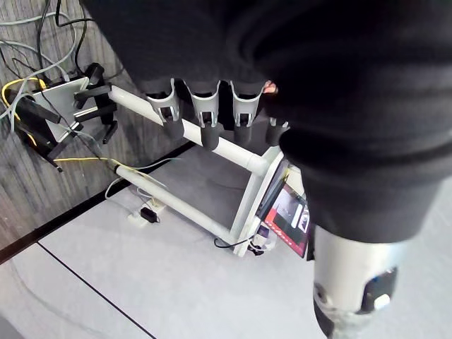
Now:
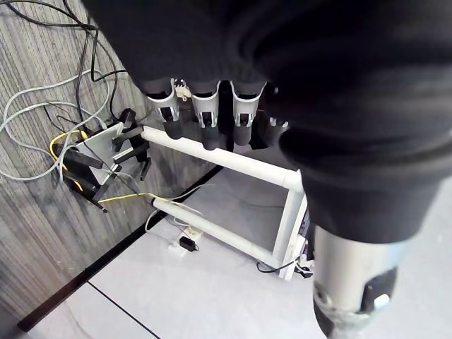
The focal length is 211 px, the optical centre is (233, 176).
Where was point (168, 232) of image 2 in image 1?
[129, 201]
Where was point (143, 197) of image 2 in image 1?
[106, 162]
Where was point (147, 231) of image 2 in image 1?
[107, 198]
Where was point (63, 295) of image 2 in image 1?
[9, 253]
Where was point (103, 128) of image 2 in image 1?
[65, 81]
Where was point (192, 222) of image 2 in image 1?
[156, 194]
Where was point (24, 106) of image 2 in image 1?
out of view
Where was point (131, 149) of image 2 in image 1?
[96, 108]
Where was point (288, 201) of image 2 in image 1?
[249, 184]
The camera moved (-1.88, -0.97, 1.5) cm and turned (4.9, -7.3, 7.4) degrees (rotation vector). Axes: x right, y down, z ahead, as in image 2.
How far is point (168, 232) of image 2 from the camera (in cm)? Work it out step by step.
Match in image 1: (129, 201)
Lens distortion: small
Corrected for the turn = (129, 201) rotated by (-4.9, 7.3, -7.4) degrees = (164, 229)
Parallax in x = 164 - 168 = -4 px, too small to triangulate
Depth by eye ≈ 97.9 cm
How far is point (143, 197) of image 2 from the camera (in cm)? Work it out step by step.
Match in image 1: (106, 162)
Lens distortion: small
Corrected for the turn = (106, 162) rotated by (-4.9, 7.3, -7.4) degrees = (140, 194)
Parallax in x = 140 - 143 = -3 px, too small to triangulate
Depth by eye ≈ 96.9 cm
